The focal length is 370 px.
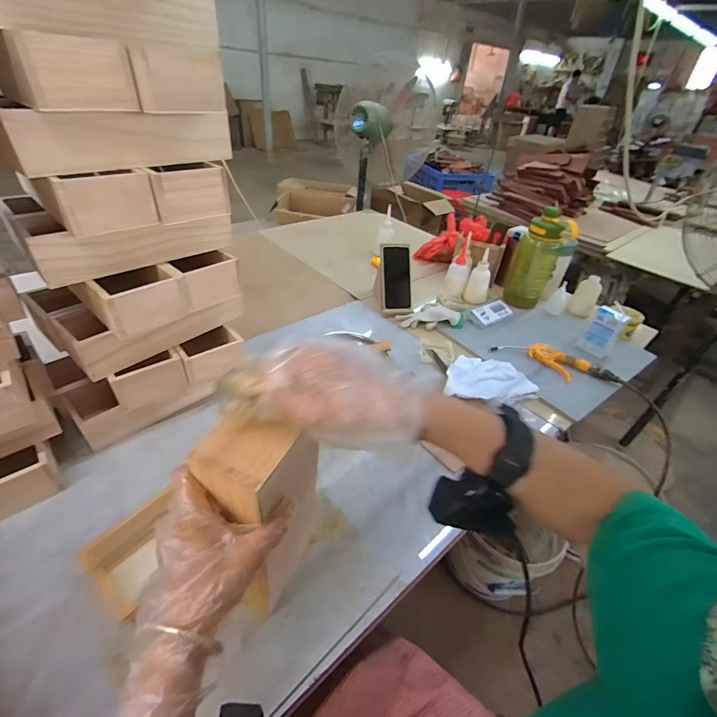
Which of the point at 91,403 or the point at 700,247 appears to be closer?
the point at 91,403

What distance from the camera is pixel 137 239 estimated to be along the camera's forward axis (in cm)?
51.3

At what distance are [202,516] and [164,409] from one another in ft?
1.32

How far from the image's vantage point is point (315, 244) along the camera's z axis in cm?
142.0

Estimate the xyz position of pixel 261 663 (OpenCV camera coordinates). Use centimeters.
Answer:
(-10.5, 33.0, 39.8)

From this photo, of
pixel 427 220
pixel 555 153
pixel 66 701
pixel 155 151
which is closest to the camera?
pixel 66 701

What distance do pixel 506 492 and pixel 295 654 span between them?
317 mm

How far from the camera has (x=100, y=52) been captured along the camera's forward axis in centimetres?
40.1

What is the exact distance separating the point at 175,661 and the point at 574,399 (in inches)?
32.56

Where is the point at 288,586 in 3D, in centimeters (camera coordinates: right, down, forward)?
(-8.5, 27.7, 44.6)

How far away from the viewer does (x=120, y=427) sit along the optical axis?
59.2 centimetres

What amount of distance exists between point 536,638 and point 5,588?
1.22 m

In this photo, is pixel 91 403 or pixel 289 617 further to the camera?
pixel 91 403

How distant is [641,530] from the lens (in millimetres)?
253

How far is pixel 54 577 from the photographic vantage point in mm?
456

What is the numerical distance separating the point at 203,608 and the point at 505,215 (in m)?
2.34

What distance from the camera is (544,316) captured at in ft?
3.58

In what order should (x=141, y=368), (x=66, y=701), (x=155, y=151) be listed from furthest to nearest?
(x=141, y=368) → (x=155, y=151) → (x=66, y=701)

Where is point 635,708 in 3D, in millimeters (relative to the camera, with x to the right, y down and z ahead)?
(161, 203, 214)

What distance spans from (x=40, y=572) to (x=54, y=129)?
52.3cm

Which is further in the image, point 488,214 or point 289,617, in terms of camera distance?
point 488,214

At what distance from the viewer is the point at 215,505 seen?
11.53 inches

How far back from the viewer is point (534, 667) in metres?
1.03
